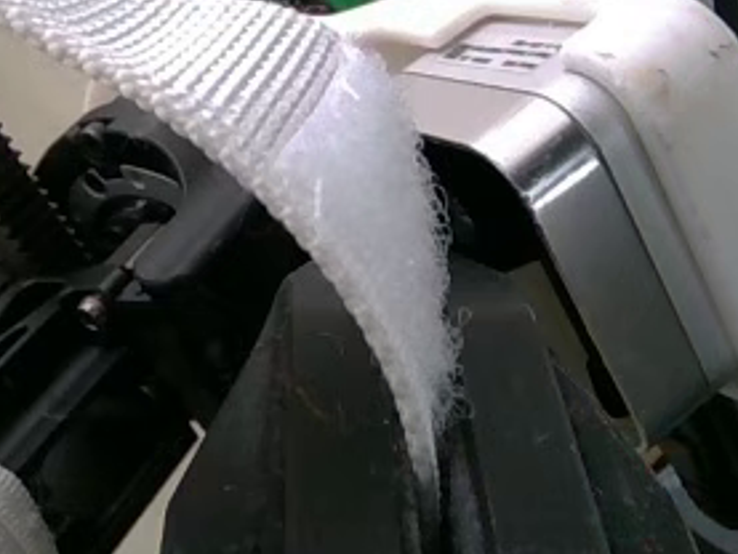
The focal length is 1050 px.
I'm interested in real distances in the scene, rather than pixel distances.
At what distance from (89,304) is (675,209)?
0.230 feet

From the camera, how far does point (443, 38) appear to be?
0.13 m

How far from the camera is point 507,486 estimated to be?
0.213ft

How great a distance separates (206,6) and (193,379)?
6.4 centimetres

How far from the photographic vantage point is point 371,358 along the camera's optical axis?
0.07m

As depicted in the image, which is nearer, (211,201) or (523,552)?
(523,552)

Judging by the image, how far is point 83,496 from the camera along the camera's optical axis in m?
0.13

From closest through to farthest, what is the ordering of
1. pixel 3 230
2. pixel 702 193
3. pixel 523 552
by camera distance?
1. pixel 523 552
2. pixel 702 193
3. pixel 3 230

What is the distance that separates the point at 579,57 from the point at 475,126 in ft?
0.04

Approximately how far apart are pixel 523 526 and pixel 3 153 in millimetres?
105

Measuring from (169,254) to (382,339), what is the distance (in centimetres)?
6.3

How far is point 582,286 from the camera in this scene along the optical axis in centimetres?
10.5

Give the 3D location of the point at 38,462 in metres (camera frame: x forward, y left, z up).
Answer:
(0.122, 0.039, -0.022)

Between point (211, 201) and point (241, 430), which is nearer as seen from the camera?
point (241, 430)

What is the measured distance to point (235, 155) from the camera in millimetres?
67

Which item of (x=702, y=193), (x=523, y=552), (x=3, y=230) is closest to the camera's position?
(x=523, y=552)

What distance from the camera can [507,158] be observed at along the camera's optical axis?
10.3cm

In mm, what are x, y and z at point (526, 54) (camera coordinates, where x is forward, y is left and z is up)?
(114, -17, 24)

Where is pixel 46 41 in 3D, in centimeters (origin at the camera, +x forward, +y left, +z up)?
(6.7, 2.1, 1.5)

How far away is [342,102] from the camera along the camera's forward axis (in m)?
0.08

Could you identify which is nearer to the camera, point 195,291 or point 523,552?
point 523,552

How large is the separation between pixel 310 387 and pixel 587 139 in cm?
4.6

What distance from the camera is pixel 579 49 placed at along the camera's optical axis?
0.11 meters
